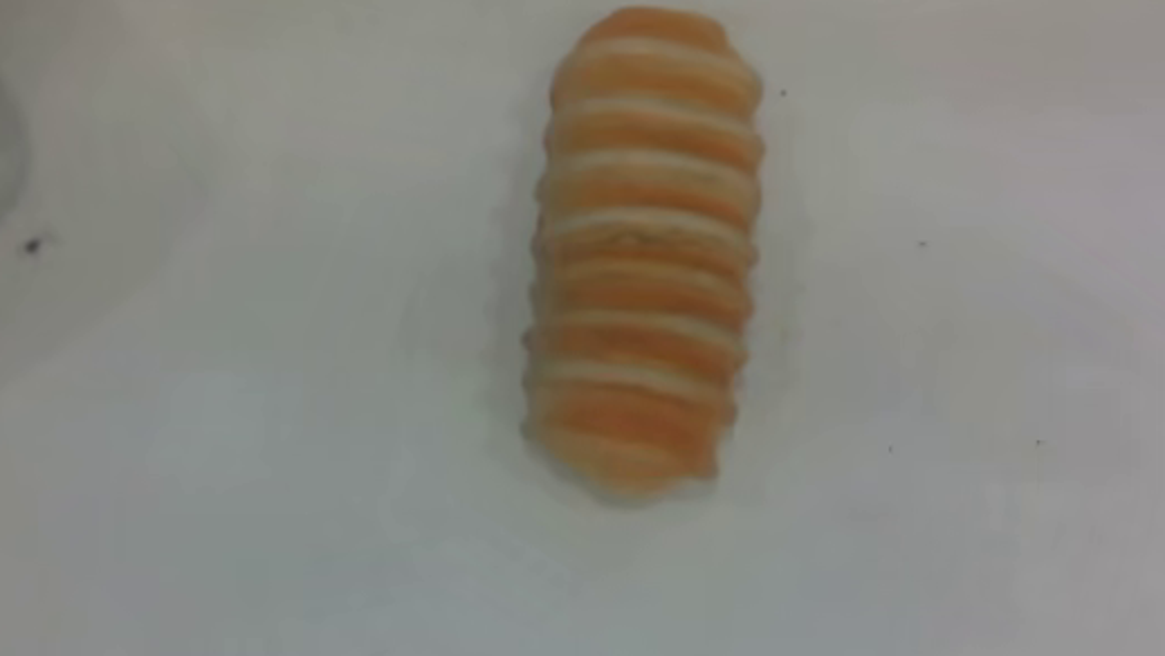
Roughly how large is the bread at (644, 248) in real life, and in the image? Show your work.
True size: about 14.5 cm
Opposite edges: (625, 492), (664, 11)
Apparent size = sqrt((664 - 625)^2 + (492 - 11)^2) = 483 px
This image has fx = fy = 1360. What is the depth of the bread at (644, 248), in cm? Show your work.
Depth = focal length * true size / apparent size = 1360 * 14.5 / 483 = 40.8 cm
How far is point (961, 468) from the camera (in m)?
0.391
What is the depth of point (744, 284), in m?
0.381
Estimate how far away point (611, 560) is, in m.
0.390
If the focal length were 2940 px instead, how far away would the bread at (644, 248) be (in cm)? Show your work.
Depth = focal length * true size / apparent size = 2940 * 14.5 / 483 = 88.3 cm
